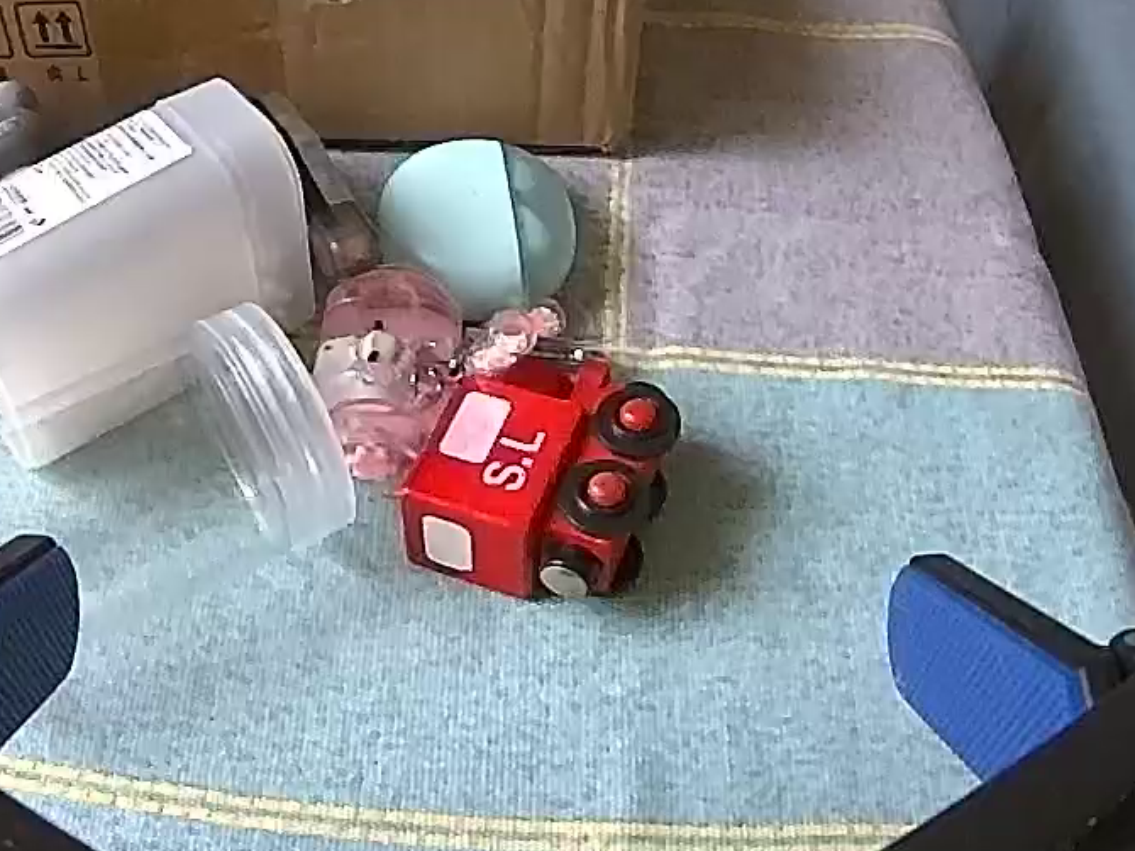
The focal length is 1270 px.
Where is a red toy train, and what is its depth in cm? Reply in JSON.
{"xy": [541, 475], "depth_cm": 25.9}
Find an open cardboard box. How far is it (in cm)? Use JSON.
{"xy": [227, 17], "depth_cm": 33.6}
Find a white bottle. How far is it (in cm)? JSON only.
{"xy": [126, 255], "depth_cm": 26.5}
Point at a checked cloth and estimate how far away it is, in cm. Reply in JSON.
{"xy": [702, 712], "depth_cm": 25.2}
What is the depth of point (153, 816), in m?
0.231
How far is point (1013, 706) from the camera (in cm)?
10.2
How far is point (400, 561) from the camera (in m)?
0.276
